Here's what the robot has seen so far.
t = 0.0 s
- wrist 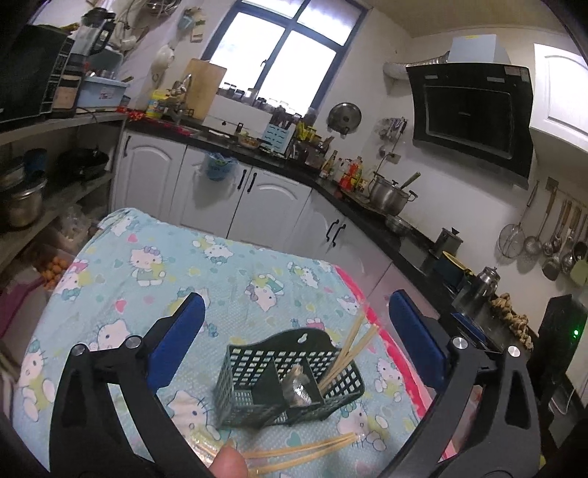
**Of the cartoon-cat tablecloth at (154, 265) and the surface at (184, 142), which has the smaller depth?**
Measured from the camera, the closer of the cartoon-cat tablecloth at (154, 265) and the surface at (184, 142) is the cartoon-cat tablecloth at (154, 265).

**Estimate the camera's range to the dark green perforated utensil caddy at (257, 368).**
Measured from the camera, the dark green perforated utensil caddy at (257, 368) is 26.2 cm away.

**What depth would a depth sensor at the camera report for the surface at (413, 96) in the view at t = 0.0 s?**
The range from the camera to the surface at (413, 96) in the view at t = 0.0 s is 117.2 cm.

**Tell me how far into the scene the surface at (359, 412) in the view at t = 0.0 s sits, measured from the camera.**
The estimated depth of the surface at (359, 412) in the view at t = 0.0 s from the camera is 30.7 cm.

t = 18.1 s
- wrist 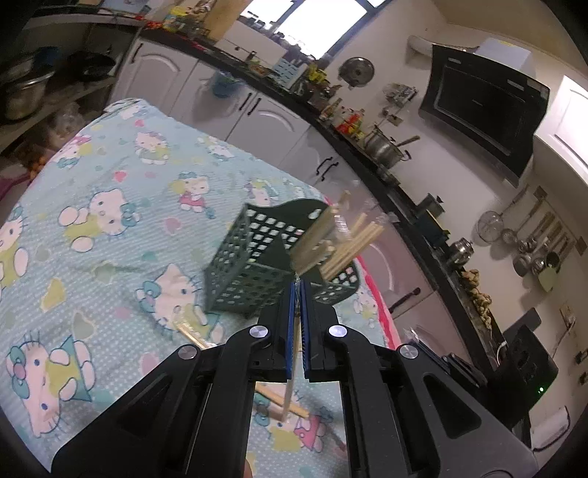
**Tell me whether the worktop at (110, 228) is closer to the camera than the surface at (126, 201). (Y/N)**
Y.

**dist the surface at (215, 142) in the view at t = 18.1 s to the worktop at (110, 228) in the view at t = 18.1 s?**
From the surface at (215, 142) in the view at t = 18.1 s to the worktop at (110, 228) in the view at t = 18.1 s it is 43.9 cm.

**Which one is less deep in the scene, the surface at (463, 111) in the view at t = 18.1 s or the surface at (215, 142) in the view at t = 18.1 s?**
From the camera's viewpoint, the closer of the surface at (463, 111) in the view at t = 18.1 s and the surface at (215, 142) in the view at t = 18.1 s is the surface at (215, 142) in the view at t = 18.1 s.

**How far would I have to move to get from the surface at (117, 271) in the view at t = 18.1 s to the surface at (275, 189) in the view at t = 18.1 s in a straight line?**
distance from the surface at (117, 271) in the view at t = 18.1 s to the surface at (275, 189) in the view at t = 18.1 s is roughly 45.9 cm

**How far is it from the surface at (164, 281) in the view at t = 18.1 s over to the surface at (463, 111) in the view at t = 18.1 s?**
As the crow flies, the surface at (164, 281) in the view at t = 18.1 s to the surface at (463, 111) in the view at t = 18.1 s is 158.2 cm.

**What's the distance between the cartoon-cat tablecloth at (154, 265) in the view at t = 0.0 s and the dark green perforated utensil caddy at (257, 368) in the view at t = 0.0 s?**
As the crow flies, the cartoon-cat tablecloth at (154, 265) in the view at t = 0.0 s to the dark green perforated utensil caddy at (257, 368) in the view at t = 0.0 s is 32.8 cm.

